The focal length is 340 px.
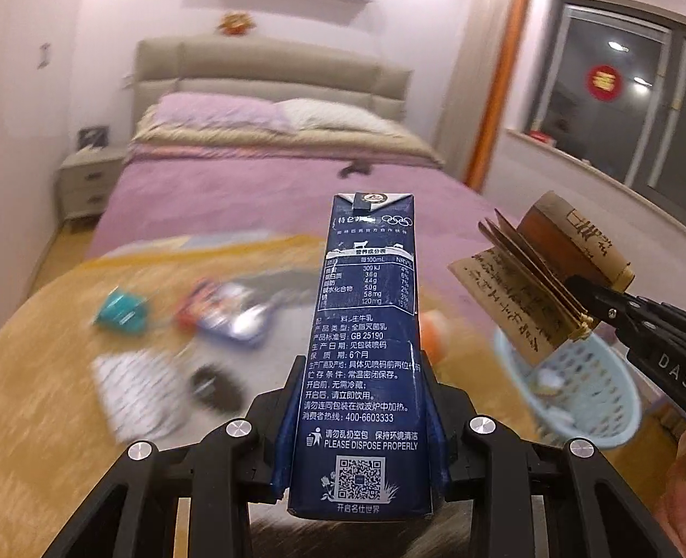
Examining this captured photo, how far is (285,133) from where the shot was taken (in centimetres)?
153.1

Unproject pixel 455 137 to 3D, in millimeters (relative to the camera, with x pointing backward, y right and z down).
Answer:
(-2404, 884, -1126)

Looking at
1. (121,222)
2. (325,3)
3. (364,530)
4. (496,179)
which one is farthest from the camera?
(496,179)

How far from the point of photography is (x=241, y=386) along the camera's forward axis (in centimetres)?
27.3

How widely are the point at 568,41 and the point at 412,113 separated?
1435 millimetres

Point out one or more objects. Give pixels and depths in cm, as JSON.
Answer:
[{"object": "milk carton", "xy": [363, 334], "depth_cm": 10.2}]

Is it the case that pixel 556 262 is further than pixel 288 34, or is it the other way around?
pixel 288 34

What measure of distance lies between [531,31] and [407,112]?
4.086 ft

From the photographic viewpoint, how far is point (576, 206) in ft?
5.53

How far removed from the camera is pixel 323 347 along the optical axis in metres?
0.10

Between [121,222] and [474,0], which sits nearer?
[121,222]

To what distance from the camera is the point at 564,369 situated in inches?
19.49

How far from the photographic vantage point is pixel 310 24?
1830mm

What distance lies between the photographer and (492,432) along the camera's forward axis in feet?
0.23

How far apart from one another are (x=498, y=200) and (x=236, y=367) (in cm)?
241.9

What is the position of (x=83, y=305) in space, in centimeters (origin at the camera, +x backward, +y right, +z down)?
(-28.8, -28.5, 2.8)

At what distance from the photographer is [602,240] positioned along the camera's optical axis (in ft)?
0.47

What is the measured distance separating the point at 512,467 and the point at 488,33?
9.227 feet
